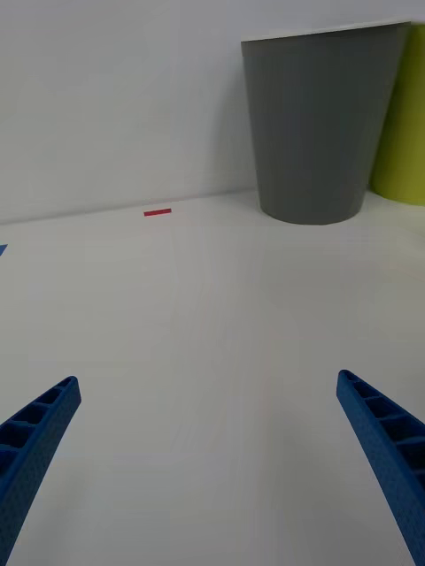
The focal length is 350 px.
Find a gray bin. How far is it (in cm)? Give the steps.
Pixel: (314, 125)
Opposite edges: (325, 29), (347, 219)
Apparent span = sqrt((347 - 325)^2 + (219 - 29)^2) = 191 px
Real span ≈ 23.9 cm
Distance from the camera = focal length * real span / apparent span = 350 * 23.9 / 191 = 43.8 cm
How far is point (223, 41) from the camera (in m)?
0.510
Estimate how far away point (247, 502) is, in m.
0.204
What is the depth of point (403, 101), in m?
0.482
